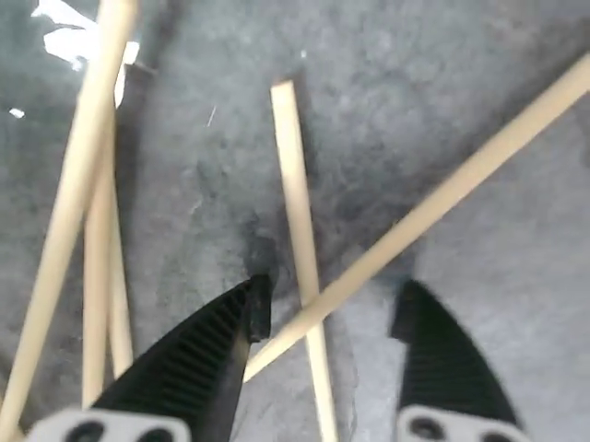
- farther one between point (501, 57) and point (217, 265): Point (217, 265).
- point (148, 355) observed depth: 9.2 cm.
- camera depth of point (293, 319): 11.8 cm.
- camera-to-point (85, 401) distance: 12.7 cm.
